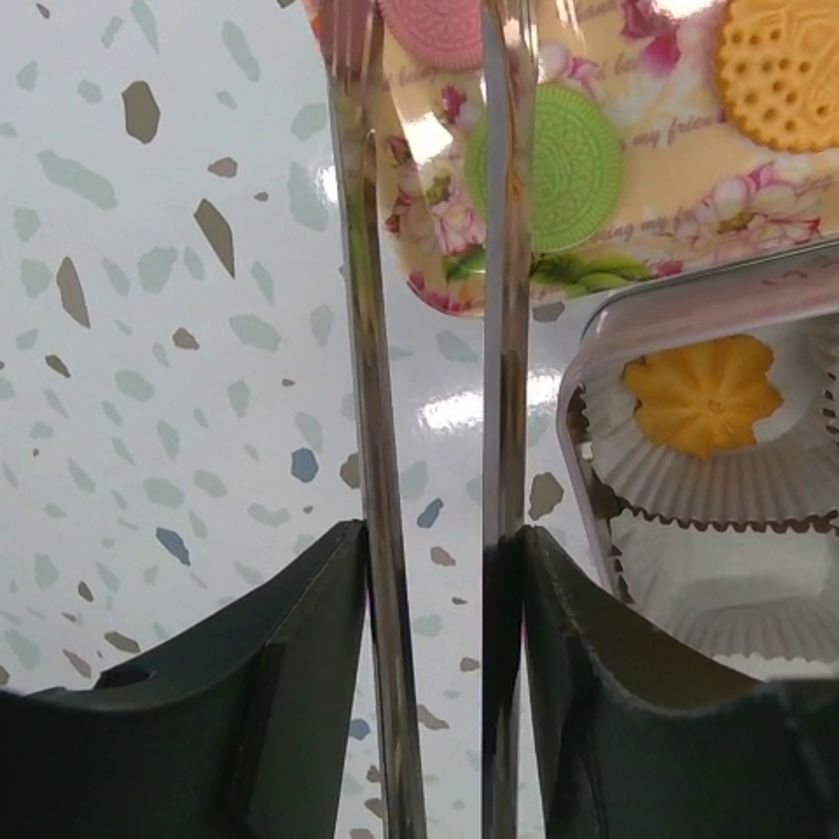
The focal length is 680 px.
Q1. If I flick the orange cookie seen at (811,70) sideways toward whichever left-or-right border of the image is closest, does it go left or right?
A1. right

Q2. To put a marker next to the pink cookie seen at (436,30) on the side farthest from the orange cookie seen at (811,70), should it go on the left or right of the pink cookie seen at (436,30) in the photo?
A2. left

